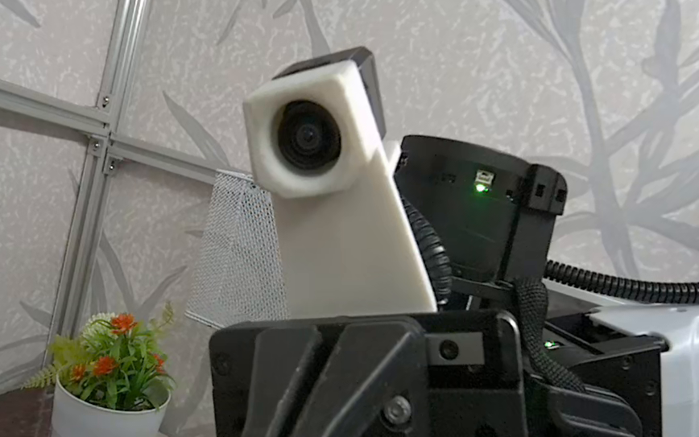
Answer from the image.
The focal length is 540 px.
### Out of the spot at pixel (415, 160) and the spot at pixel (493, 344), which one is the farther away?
The spot at pixel (415, 160).

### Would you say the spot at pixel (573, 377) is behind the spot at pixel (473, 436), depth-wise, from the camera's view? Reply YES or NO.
YES.

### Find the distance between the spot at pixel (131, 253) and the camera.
80.3 cm.

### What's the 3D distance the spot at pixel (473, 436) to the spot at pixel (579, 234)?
55.0 cm.

